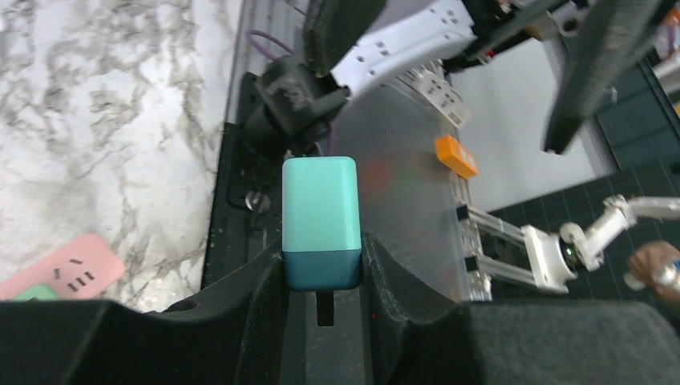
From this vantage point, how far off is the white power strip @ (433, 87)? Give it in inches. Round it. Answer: Approximately 31 inches.
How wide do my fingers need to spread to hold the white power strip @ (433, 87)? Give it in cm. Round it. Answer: My estimate is 6 centimetres.
